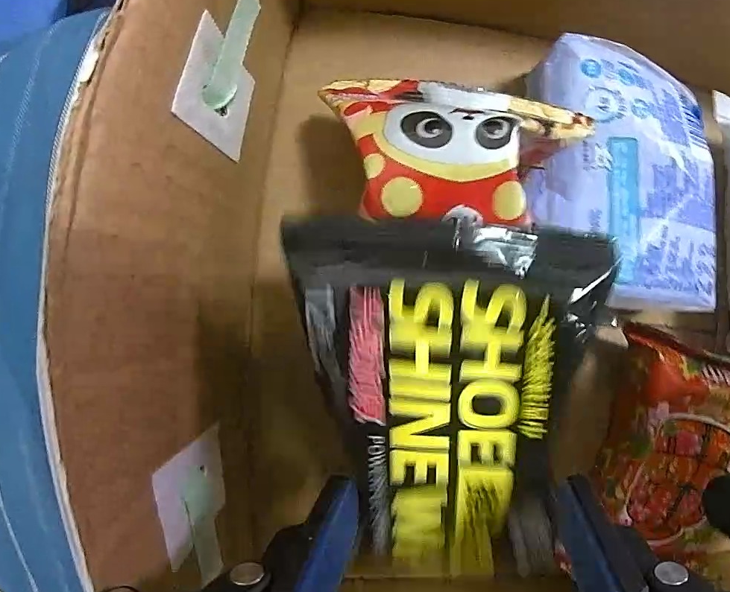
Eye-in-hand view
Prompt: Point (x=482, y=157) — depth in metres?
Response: 0.119 m or so.

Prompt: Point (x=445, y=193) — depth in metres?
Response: 0.121 m or so.

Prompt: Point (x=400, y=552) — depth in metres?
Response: 0.117 m or so.

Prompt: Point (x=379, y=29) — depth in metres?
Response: 0.169 m or so.

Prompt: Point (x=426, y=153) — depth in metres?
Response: 0.122 m or so.

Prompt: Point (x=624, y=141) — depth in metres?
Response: 0.125 m or so.

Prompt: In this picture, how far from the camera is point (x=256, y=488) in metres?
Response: Roughly 0.171 m from the viewpoint.

